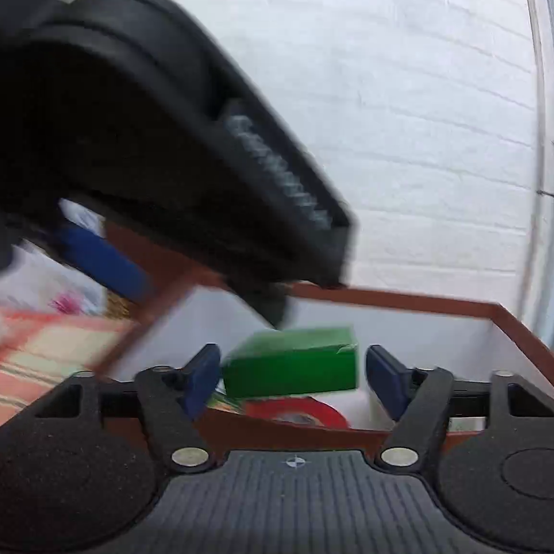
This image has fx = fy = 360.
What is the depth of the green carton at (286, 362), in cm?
12.6
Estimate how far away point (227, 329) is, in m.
0.321
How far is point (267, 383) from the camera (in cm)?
12.1
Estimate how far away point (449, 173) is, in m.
0.498
